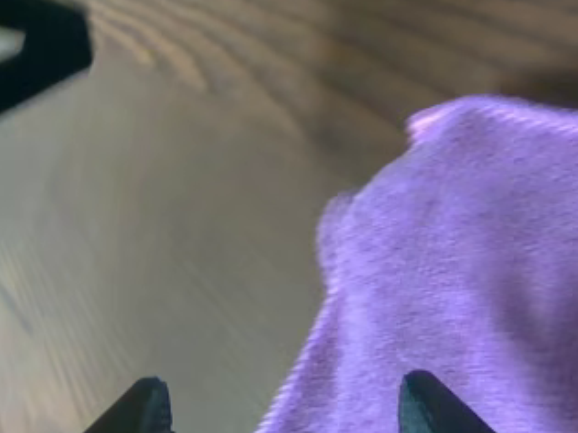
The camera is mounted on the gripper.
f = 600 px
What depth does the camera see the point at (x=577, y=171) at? About 12.1 cm.
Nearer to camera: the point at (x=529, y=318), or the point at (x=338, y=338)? The nearer one is the point at (x=529, y=318).
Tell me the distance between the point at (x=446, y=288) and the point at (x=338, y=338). Looks like 3.1 cm.
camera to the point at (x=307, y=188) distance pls Roughly 21.7 cm from the viewpoint.
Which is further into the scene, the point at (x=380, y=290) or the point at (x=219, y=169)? The point at (x=219, y=169), I'd say.
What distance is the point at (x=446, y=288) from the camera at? Close to 13.1 cm.
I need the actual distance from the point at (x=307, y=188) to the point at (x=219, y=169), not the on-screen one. Roughly 5.7 cm.
